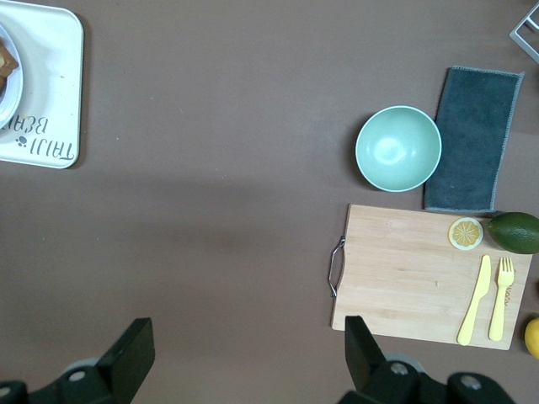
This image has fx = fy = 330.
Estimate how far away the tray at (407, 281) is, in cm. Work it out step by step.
Physical span ≈ 32.4 cm
Edge pixels: (343, 266), (523, 288)
Apparent span = √((523 - 343)² + (288 - 266)²) = 181 px
Distance from the camera = focal length × physical span / apparent span = 330 × 32.4 / 181 = 59.1 cm
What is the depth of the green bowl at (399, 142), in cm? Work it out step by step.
Physical span ≈ 13.4 cm
Edge pixels: (398, 106), (398, 191)
Apparent span = 191 - 106 = 85 px
Distance from the camera = focal length × physical span / apparent span = 330 × 13.4 / 85 = 52.0 cm
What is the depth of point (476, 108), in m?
0.54
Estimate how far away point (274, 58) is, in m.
0.54
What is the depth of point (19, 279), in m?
0.62
